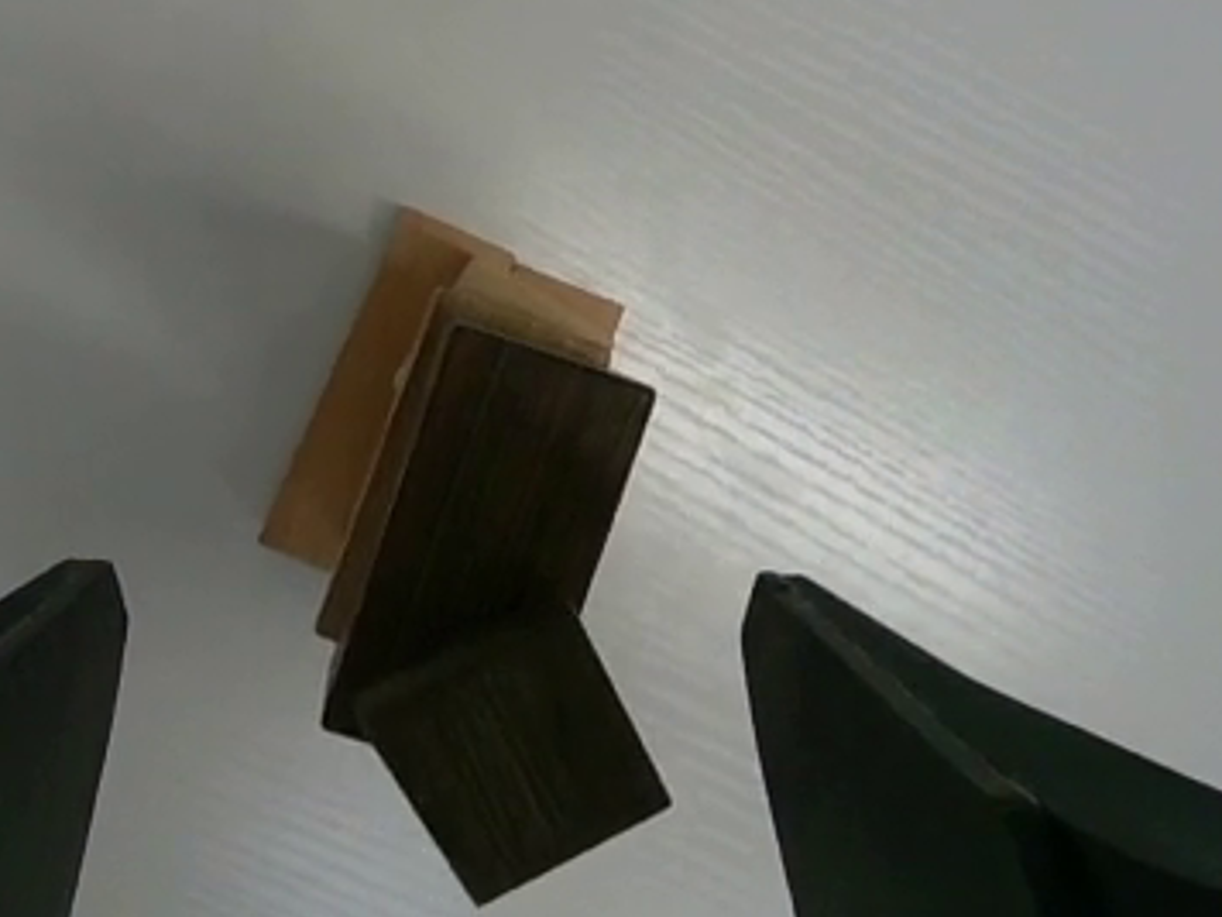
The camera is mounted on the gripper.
### Judging by the image, how wide do you think the dark brown wood block @ column 509, row 740 is, in cm? No need to be exact. Answer in JSON.
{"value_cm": 3}

### i need the depth for the dark brown wood block @ column 509, row 740
In cm, please. No need to be exact. Answer in JSON.
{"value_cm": 17}

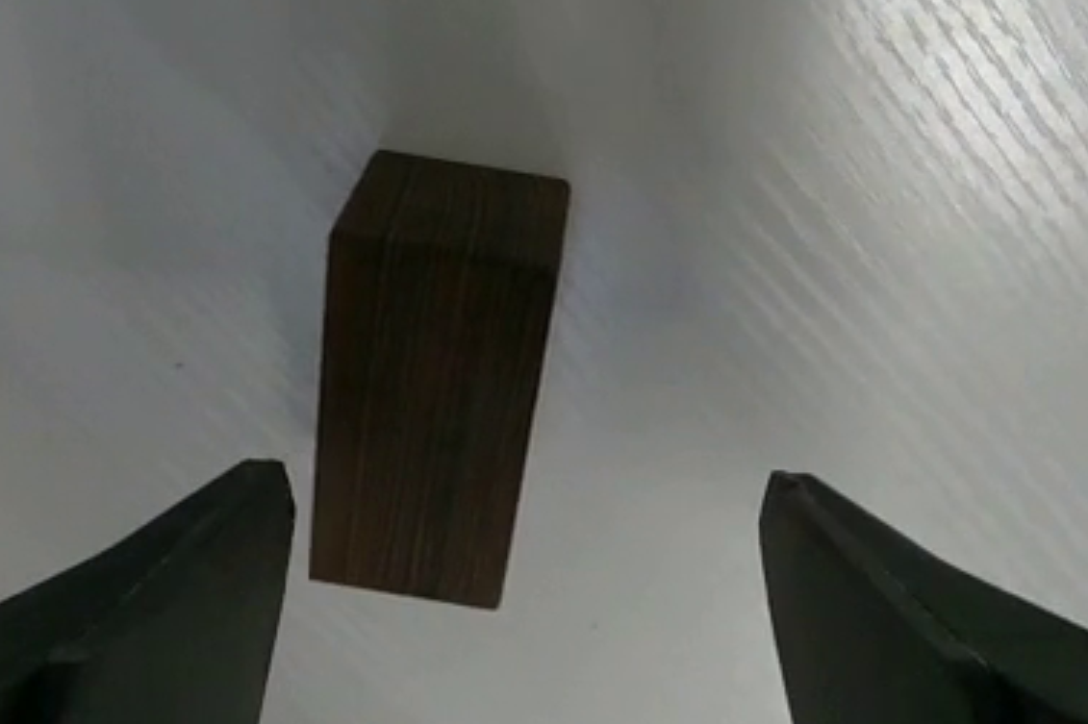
### i need the depth for the dark brown wood block
In cm, please. No need to be exact. Answer in JSON.
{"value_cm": 14}

